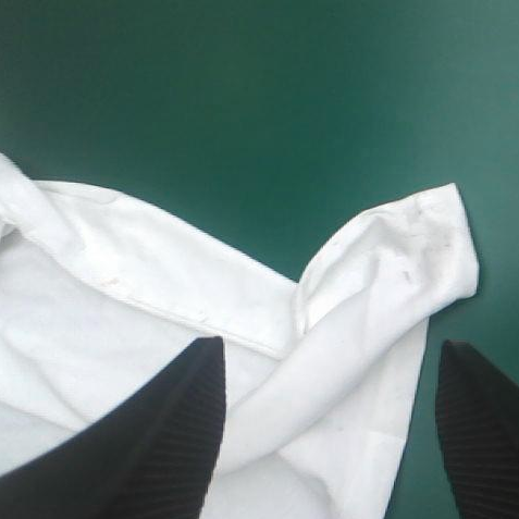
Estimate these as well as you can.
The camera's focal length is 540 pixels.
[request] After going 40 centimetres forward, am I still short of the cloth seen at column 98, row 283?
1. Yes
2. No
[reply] 2
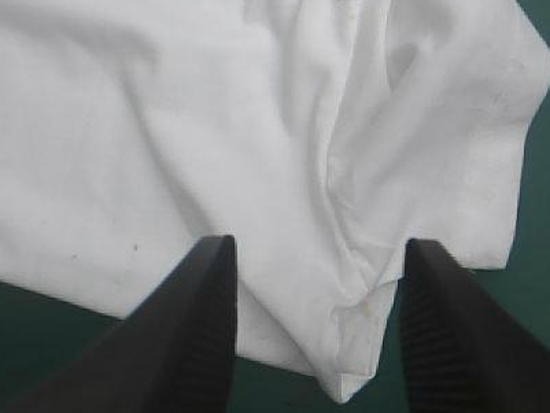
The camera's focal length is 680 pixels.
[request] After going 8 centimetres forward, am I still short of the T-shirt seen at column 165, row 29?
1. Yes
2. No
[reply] 1
